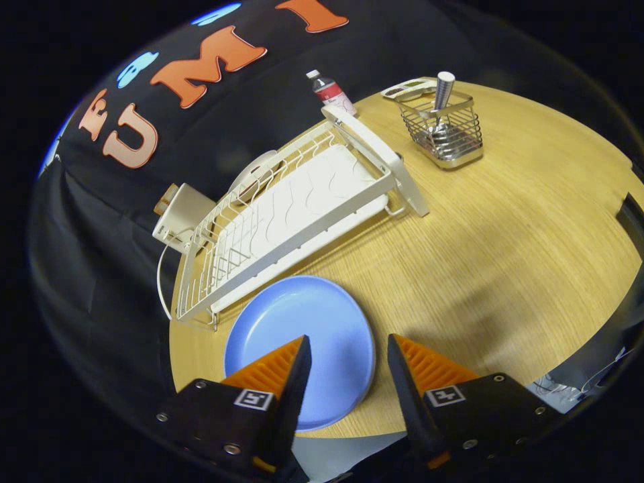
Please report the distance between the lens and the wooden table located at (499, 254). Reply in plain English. Relative to the camera, the wooden table located at (499, 254) sits at a depth of 5.2 inches.
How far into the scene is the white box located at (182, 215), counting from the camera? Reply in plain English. From the viewpoint of this photo, the white box located at (182, 215) is 18.9 inches away.
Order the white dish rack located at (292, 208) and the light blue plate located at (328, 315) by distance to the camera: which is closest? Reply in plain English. Looking at the white dish rack located at (292, 208) and the light blue plate located at (328, 315), the camera sits closer to the light blue plate.
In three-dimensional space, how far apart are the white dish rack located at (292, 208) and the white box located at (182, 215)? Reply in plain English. The Euclidean distance from the white dish rack located at (292, 208) to the white box located at (182, 215) measures 13.0 inches.
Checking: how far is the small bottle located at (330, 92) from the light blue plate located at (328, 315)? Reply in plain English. The distance of the small bottle located at (330, 92) from the light blue plate located at (328, 315) is about 19.8 inches.
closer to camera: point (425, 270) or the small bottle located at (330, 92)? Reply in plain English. In this photo, of point (425, 270) and the small bottle located at (330, 92), the one closer to the camera is point (425, 270).
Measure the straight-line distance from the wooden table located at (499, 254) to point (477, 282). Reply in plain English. The vector from the wooden table located at (499, 254) to point (477, 282) has a length of 1.3 inches.
